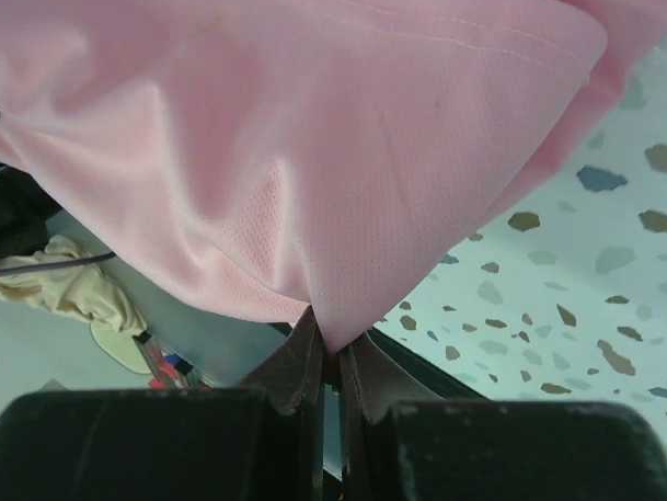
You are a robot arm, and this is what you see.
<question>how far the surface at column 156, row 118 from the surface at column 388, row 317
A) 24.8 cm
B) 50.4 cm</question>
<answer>A)</answer>
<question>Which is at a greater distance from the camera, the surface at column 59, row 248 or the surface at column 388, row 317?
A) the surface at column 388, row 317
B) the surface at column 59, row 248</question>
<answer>B)</answer>
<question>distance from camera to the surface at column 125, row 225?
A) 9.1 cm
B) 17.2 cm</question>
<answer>B)</answer>
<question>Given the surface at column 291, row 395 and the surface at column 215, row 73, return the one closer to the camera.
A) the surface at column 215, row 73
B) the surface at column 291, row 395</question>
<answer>B)</answer>
